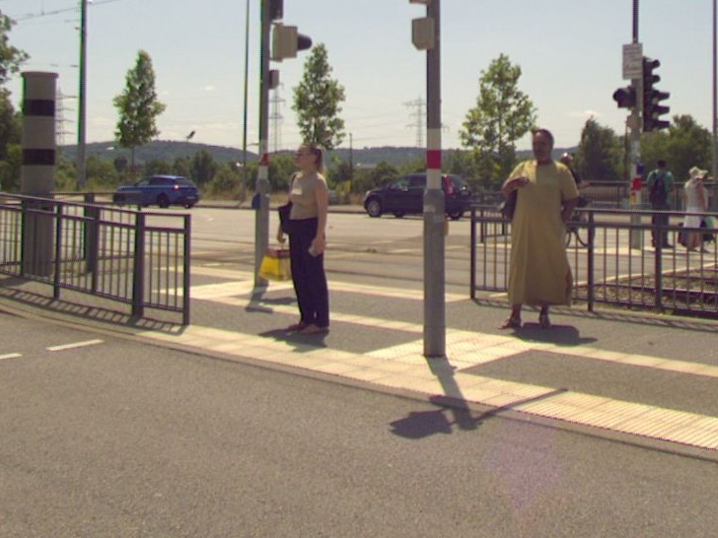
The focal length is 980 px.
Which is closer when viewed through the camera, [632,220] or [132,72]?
[632,220]

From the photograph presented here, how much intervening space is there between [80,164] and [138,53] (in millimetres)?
7376

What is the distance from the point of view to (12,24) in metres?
72.8

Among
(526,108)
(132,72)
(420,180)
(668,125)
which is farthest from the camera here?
(132,72)

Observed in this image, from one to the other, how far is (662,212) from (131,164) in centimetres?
5100

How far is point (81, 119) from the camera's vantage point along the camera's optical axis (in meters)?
58.5

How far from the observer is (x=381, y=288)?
35.5 feet

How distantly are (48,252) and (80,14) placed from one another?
4942 centimetres

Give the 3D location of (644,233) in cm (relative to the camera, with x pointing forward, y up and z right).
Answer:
(886, 32, 260)

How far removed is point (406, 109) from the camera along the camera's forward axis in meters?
7.34

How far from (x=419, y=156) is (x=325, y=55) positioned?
4411cm

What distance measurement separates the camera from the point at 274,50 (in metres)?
11.3

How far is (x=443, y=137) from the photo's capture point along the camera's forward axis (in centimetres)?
724

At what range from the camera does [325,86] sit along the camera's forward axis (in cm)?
4940

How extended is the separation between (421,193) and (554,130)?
177 centimetres

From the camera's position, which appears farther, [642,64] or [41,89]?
[642,64]

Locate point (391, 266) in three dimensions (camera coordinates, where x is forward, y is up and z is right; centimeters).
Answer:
(1390, 5, 46)

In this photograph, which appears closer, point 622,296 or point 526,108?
point 622,296

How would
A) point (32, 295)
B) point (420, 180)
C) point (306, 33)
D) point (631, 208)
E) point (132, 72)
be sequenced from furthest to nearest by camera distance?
point (132, 72) → point (306, 33) → point (32, 295) → point (631, 208) → point (420, 180)

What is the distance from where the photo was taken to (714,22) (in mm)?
35482

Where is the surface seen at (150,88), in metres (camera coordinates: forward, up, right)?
(56.54, 10.13, -11.98)

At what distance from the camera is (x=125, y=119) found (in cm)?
5690

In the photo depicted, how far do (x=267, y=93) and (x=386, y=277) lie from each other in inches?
108
